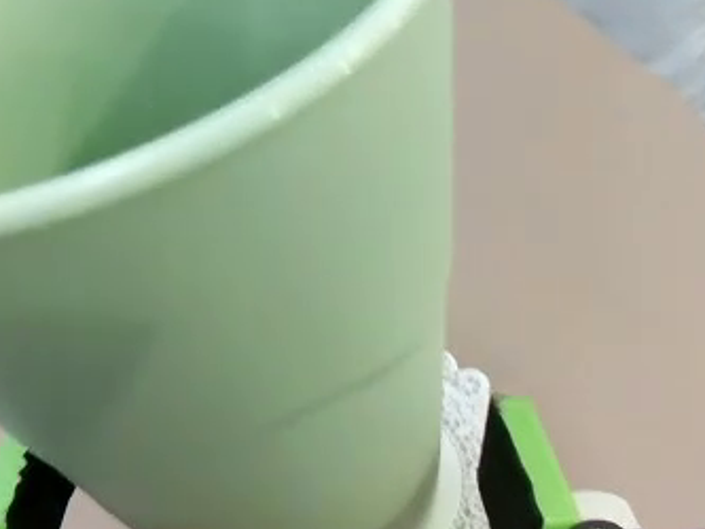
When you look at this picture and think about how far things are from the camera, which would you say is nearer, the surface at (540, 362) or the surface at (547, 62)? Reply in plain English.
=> Between the surface at (547, 62) and the surface at (540, 362), the nearer to the camera turns out to be the surface at (540, 362).
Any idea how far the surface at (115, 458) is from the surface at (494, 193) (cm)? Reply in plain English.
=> The surface at (494, 193) lies at a distance from the surface at (115, 458) of about 20.2 cm.
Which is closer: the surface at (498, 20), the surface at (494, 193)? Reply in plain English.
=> Of the surface at (498, 20) and the surface at (494, 193), nearest the camera position is the surface at (494, 193).
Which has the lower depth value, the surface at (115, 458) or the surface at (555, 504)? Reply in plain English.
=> When the surface at (115, 458) and the surface at (555, 504) are compared by distance to the camera, the closer is the surface at (115, 458).
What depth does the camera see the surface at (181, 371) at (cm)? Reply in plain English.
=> In camera coordinates, the surface at (181, 371) has a depth of 6.9 cm.
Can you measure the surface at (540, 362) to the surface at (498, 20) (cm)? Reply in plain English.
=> Measured in 3D, the distance from the surface at (540, 362) to the surface at (498, 20) is 18.1 cm.
